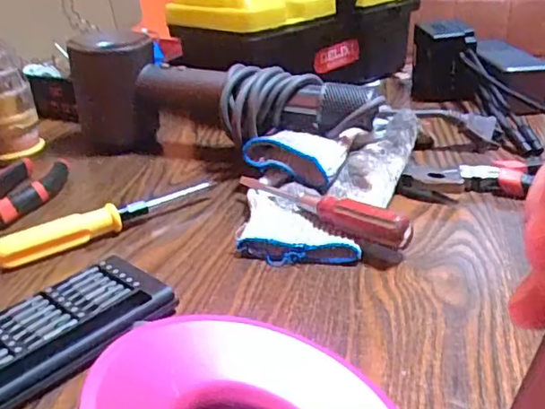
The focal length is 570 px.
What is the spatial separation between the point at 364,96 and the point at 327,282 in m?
0.183

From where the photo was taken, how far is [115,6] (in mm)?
837

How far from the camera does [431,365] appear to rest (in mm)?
286

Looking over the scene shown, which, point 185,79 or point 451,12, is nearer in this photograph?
point 185,79

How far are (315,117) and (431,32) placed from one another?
24.5 centimetres

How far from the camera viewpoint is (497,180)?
1.452 ft

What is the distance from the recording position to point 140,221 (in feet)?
1.366

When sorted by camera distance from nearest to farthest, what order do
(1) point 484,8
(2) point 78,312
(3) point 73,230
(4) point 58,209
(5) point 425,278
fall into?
(2) point 78,312
(5) point 425,278
(3) point 73,230
(4) point 58,209
(1) point 484,8

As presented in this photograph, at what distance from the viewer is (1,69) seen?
48.6cm

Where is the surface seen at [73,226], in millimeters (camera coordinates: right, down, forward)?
(-134, 15, 385)

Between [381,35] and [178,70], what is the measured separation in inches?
11.51

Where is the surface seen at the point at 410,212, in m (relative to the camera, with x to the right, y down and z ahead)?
(0.103, 0.006, 0.426)

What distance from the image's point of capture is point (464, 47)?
24.21 inches

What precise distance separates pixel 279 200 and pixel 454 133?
0.197m

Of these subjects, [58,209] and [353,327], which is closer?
[353,327]

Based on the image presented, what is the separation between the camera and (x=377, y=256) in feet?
1.237

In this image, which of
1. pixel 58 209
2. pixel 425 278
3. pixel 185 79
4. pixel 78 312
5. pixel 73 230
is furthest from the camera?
pixel 185 79

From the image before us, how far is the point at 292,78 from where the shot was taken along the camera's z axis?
46.5cm

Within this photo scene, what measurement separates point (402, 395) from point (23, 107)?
0.409m

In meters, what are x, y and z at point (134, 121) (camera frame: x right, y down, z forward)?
(-0.131, -0.079, 0.547)

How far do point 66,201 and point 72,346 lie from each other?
0.185 m

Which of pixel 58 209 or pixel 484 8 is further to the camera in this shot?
pixel 484 8

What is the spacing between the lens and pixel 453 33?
2.036ft
